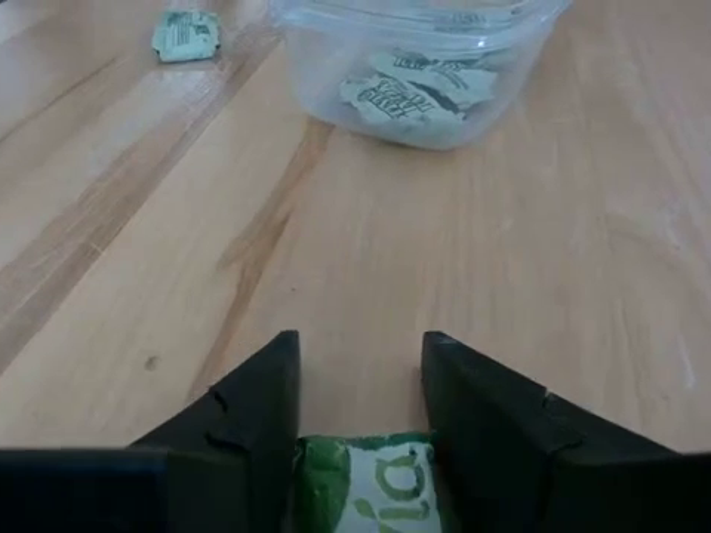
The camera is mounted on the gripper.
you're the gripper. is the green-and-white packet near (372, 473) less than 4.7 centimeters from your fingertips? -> yes
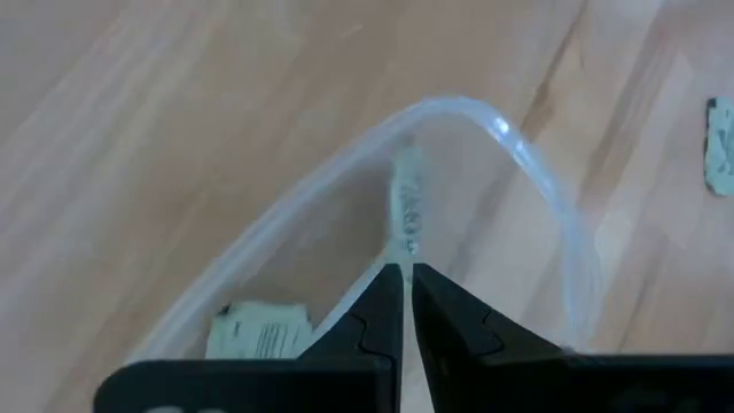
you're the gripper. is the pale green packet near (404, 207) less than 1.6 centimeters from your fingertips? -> no
